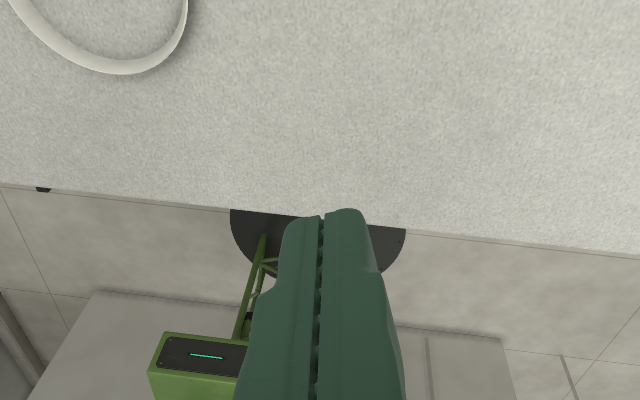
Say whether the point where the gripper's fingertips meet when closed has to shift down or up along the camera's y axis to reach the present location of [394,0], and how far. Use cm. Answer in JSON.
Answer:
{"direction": "up", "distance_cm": 18.5}

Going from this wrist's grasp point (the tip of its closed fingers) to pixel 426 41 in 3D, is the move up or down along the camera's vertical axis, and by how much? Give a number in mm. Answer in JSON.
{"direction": "up", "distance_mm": 155}

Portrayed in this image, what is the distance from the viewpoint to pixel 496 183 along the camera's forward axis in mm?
514

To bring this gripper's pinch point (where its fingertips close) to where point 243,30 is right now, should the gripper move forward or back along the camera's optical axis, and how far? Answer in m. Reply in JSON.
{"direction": "forward", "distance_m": 0.286}

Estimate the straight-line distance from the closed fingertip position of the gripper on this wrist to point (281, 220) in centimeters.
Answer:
108.3

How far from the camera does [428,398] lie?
164.0cm

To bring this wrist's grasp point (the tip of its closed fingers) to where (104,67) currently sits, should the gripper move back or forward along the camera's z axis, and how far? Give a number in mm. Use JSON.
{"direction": "forward", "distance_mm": 311}

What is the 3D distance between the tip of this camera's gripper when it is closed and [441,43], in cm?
33.4

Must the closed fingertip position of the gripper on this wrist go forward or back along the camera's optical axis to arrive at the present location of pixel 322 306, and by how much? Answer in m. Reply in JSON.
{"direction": "back", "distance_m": 0.058}

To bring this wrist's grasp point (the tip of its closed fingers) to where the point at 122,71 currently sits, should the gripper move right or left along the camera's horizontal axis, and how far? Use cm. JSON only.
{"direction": "left", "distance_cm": 20.6}

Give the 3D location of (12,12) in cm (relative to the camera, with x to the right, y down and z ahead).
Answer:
(-30.6, -18.7, 44.3)

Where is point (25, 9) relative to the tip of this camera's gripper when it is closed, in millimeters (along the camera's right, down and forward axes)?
(-290, -190, 285)

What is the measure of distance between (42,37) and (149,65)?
10.7 cm

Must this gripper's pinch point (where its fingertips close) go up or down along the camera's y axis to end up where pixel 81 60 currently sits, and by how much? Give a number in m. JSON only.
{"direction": "up", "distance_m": 0.148}

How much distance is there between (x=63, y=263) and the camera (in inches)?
72.44

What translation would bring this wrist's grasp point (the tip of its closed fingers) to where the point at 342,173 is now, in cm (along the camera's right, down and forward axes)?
(2.3, -3.6, 38.0)

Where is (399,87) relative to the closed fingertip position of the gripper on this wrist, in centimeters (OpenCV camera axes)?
(7.7, -11.9, 30.7)

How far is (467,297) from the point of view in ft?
5.68
